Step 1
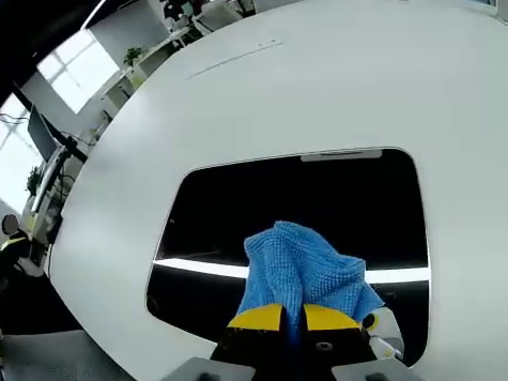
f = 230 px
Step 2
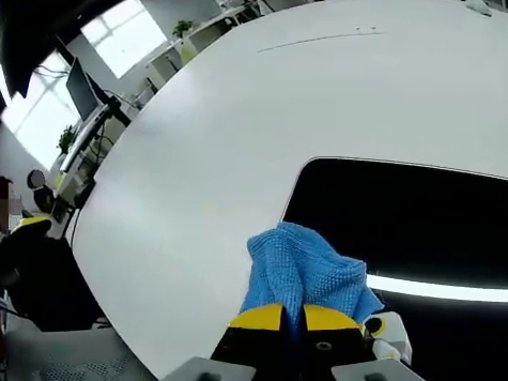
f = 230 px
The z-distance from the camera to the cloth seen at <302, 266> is 0.12 m.
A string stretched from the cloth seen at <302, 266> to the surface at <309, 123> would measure 0.16 m.
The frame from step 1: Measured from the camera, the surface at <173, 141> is 0.33 m away.
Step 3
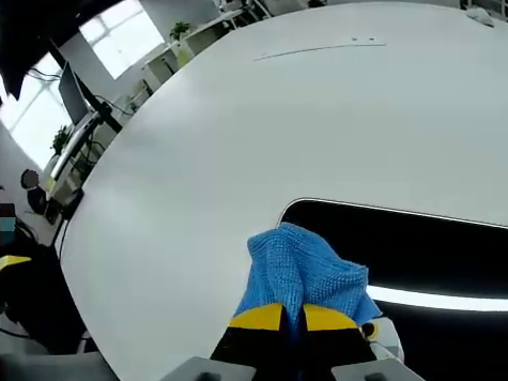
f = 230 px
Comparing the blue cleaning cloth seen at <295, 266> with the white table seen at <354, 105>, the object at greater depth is the white table.
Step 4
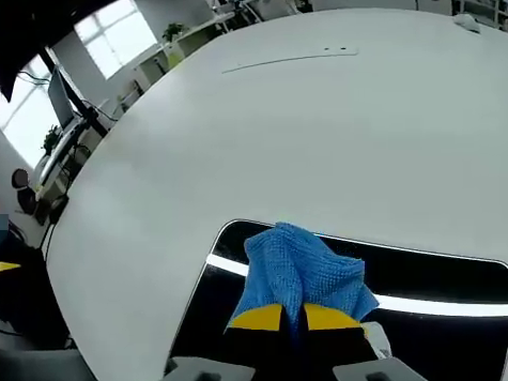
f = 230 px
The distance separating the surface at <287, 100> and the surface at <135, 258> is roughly 0.27 m.
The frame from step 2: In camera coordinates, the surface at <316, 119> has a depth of 0.23 m.
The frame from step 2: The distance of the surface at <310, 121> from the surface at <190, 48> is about 3.72 m.
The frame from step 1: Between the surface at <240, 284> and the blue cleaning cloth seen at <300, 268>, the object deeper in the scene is the surface at <240, 284>.
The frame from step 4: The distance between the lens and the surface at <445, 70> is 0.21 m.
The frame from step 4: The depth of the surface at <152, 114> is 0.49 m.
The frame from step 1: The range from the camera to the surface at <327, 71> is 0.27 m.
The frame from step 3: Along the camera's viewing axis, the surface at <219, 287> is 0.16 m out.
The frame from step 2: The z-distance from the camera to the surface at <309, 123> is 0.23 m.
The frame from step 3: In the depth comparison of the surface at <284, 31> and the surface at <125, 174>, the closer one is the surface at <125, 174>.
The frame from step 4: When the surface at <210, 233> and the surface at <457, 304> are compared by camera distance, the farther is the surface at <210, 233>.
